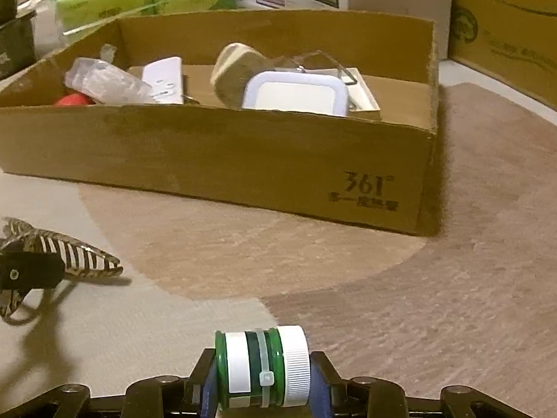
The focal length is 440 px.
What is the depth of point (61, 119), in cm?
24.8
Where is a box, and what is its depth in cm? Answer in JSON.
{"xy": [356, 171], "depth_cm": 20.9}
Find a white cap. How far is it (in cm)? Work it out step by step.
Pixel: (295, 349)
Edges: (291, 326), (298, 405)
Apparent span = √((298 − 291)² + (405 − 326)²) = 79 px
True span ≈ 2.5 cm
Depth = focal length × true span / apparent span = 440 × 2.5 / 79 = 13.9 cm
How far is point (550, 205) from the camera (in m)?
0.235
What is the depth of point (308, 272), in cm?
21.6
